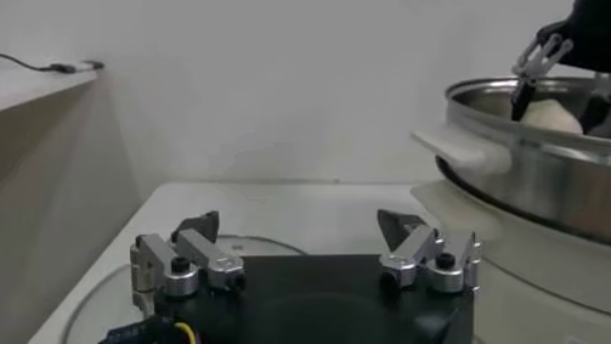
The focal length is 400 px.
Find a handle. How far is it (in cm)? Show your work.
Location: (465, 150)
Edge pixels: (413, 131), (508, 168)
Size in the image = √((508 − 413)² + (168 − 131)²) = 102 px
Actual size ≈ 8.6 cm
Distance from the camera = focal length × actual size / size in the image = 400 × 8.6 / 102 = 33.7 cm
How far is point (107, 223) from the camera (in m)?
0.785
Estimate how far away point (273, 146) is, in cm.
72.0
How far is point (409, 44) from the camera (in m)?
0.653
